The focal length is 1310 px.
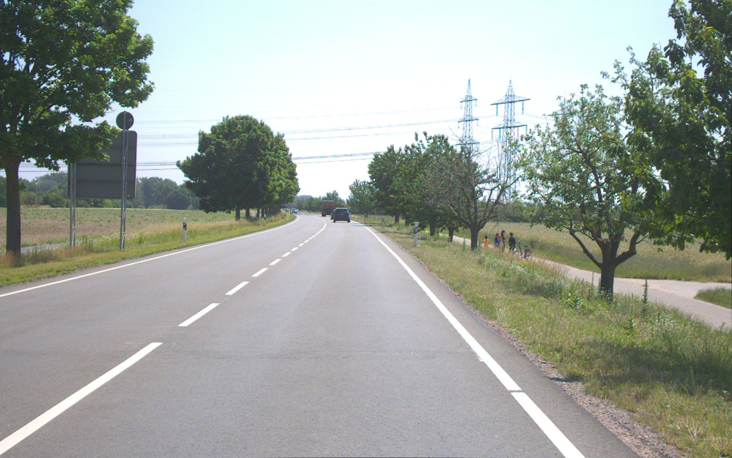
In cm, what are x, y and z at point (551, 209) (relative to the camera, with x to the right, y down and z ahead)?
(425, -34, 2951)

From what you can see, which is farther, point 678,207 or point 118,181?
point 118,181

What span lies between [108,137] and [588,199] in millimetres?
16127

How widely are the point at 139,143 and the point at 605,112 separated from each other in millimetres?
19652

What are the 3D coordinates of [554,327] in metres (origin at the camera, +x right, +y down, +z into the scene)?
(2.52, 1.35, 17.23)

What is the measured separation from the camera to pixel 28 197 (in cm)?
3724

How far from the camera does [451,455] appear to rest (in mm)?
8048

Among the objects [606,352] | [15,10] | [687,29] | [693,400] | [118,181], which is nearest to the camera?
[693,400]

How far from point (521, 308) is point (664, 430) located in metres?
11.6

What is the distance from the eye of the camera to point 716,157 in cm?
1298

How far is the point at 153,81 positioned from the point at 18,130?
4.21 metres

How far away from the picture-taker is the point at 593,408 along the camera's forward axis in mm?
10145

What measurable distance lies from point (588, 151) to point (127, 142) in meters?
20.3

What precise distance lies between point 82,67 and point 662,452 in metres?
31.3

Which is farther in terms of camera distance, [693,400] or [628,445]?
[693,400]

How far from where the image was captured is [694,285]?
159 ft

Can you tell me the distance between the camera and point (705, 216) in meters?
14.7

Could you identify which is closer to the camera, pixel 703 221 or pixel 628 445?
pixel 628 445

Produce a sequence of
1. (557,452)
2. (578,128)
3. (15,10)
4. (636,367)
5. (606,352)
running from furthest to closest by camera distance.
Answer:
(15,10)
(578,128)
(606,352)
(636,367)
(557,452)

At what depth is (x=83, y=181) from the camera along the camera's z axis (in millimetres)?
42896

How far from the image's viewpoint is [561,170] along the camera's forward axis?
2801 centimetres

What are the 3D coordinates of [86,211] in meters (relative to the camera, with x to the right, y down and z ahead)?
(-9.16, -0.43, 43.18)

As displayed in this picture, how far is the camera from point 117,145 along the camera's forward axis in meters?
37.9
